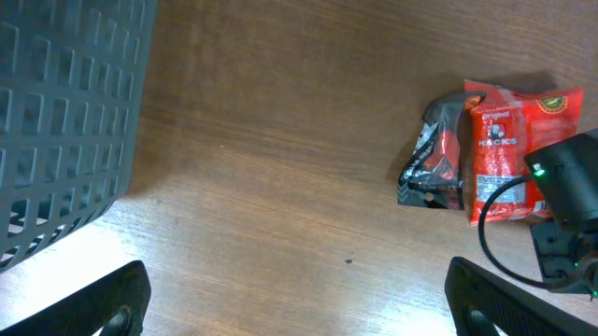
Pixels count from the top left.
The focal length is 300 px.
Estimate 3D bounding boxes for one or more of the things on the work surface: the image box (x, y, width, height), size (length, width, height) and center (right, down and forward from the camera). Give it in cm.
- black and red packet: [397, 91, 88, 119], [12.8, 7.2, 3.5], [15.4, -2.0, 33.6] cm

